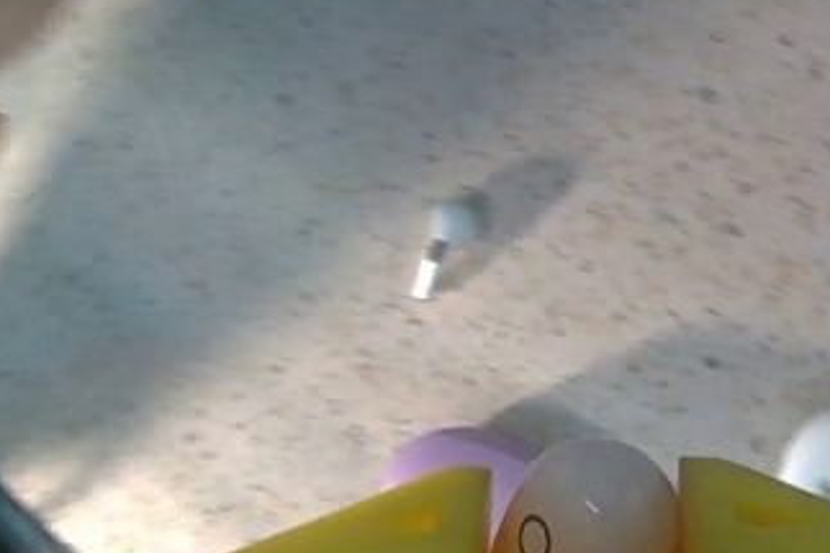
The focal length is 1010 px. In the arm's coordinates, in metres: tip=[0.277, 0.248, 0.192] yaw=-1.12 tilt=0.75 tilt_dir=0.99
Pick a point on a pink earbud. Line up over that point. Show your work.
Pink earbud: pixel (571, 538)
Where the gripper would land: (583, 515)
Offset right in the picture ≈ 0.004 m
Offset up in the picture ≈ 0.000 m
Picture right, in the arm's axes = (cos(yaw), sin(yaw)) = (cos(-1.12), sin(-1.12)) = (0.436, -0.900)
Picture up, in the arm's axes = (-sin(yaw), cos(yaw)) = (0.900, 0.436)
Move = offset right × picture right + offset up × picture up = 0.004 × (0.436, -0.900) + 0.000 × (0.900, 0.436) = (0.002, -0.004) m
Goal = tip + move = (0.277, 0.248) + (0.002, -0.004) = (0.279, 0.244) m
Length of the move = √(0.002² + (-0.004)²) = 0.004 m
Lined up to begin with (within 0.02 m)? 0.004 < 0.02, so yes
